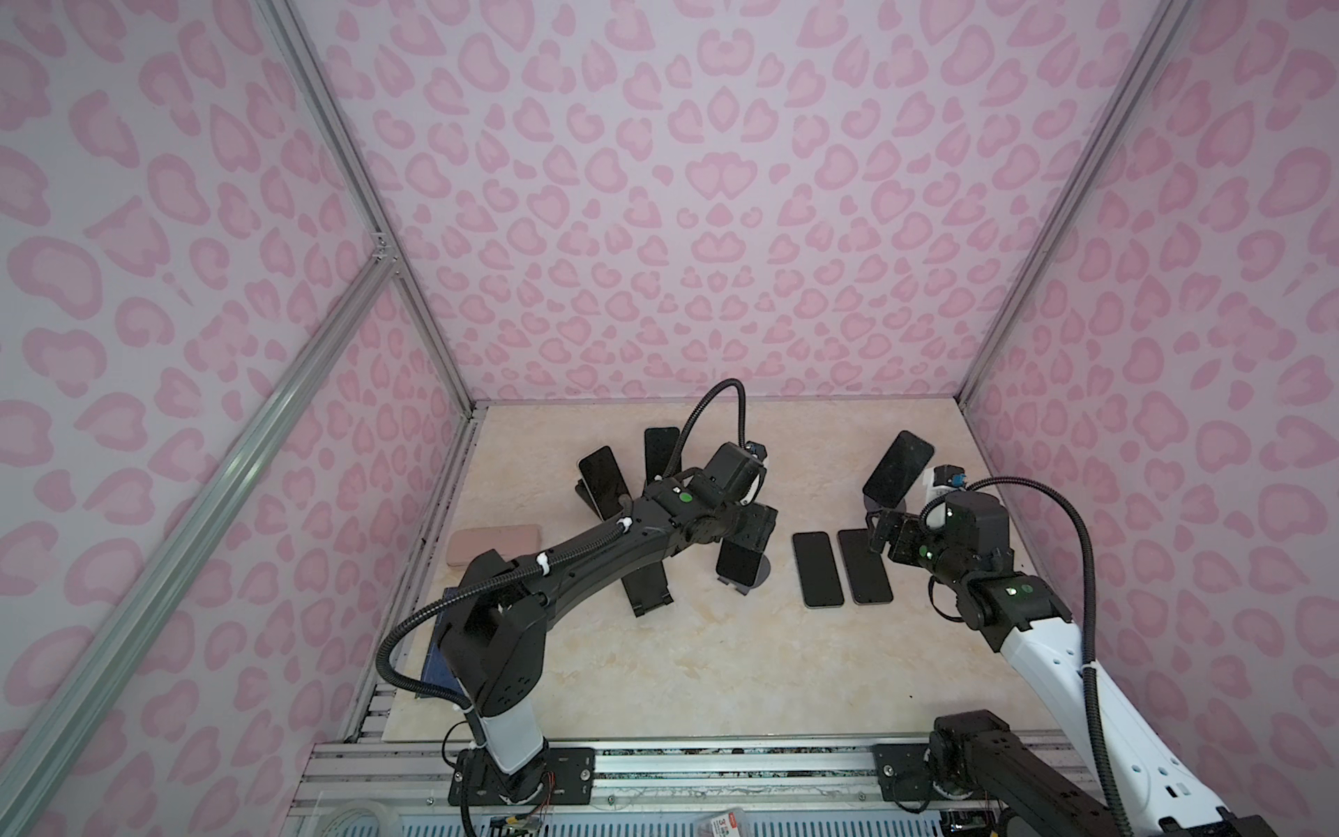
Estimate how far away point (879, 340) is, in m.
1.151
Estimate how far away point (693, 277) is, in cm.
102.8
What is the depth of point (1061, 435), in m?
0.969
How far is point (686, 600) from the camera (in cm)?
92.0
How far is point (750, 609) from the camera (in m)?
0.909
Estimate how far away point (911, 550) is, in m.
0.718
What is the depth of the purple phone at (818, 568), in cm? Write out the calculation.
Edges: (809, 531), (826, 606)
Real size ≈ 14.0 cm
Apparent size = √((826 − 809)² + (606 − 531)²) = 77 px
Focal length ≈ 520 px
Distance = focal length × real size / apparent size = 520 × 14.0 / 77 = 94.5 cm
